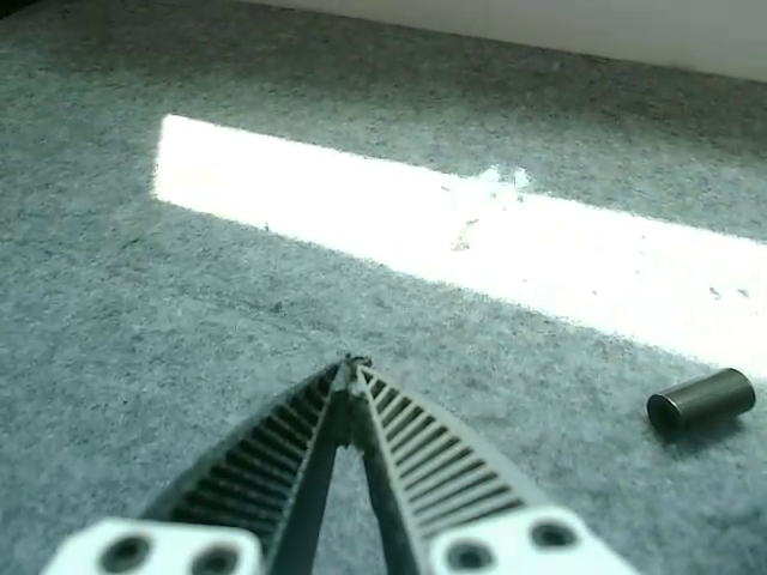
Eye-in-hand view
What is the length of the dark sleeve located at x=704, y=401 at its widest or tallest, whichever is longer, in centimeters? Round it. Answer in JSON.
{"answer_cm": 4}
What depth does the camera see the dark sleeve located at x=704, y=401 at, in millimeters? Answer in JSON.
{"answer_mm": 198}
